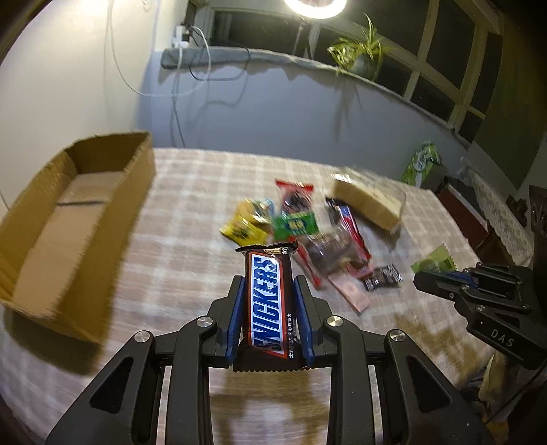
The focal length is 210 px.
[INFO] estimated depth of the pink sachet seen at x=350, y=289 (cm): 19.0
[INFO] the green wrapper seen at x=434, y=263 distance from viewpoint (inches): 5.2
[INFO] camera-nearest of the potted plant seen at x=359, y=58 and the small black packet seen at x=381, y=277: small black packet
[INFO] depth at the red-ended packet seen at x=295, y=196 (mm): 240
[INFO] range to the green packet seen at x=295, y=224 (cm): 21.6
